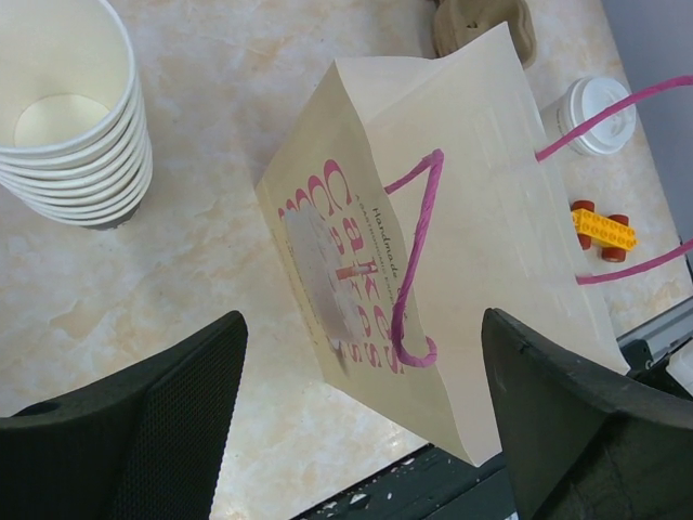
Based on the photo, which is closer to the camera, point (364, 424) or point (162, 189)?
point (162, 189)

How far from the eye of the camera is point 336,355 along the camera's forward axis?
1.305ft

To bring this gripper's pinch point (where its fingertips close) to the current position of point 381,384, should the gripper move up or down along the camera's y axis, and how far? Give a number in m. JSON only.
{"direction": "down", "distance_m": 0.062}

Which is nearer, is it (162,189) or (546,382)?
(546,382)

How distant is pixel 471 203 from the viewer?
10.69 inches

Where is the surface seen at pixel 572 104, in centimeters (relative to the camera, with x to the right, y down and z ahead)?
(24.2, -16.6, 48.9)

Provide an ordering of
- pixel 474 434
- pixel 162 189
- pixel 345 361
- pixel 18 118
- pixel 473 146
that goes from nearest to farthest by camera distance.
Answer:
1. pixel 474 434
2. pixel 473 146
3. pixel 18 118
4. pixel 345 361
5. pixel 162 189

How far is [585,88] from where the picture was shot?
0.49 m

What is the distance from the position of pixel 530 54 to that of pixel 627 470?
551 mm

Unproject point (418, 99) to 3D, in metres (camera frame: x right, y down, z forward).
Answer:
(0.038, -0.085, 0.246)

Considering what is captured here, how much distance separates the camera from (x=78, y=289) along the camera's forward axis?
1.349ft

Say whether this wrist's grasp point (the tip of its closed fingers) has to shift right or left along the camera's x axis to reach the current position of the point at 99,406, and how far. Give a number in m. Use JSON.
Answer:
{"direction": "left", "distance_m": 0.045}

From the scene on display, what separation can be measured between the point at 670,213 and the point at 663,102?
0.576 ft

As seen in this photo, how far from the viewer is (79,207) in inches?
11.44

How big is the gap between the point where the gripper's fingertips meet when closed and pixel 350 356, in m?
0.22

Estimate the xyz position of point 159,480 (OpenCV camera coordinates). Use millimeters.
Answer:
(-35, 41, 88)

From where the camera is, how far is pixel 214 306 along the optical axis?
44.8 cm

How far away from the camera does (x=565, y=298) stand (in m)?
0.27

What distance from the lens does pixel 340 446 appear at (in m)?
0.47

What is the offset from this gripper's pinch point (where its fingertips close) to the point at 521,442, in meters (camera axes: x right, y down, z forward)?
(0.037, 0.025, -0.038)

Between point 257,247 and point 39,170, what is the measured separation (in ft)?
0.83

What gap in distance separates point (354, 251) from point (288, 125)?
267mm

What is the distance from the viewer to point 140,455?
0.08 meters

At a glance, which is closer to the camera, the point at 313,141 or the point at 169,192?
the point at 313,141

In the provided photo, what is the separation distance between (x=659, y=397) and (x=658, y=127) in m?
0.82

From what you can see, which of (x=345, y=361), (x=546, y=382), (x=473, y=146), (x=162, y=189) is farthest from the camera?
(x=162, y=189)

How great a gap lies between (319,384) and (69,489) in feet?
1.39
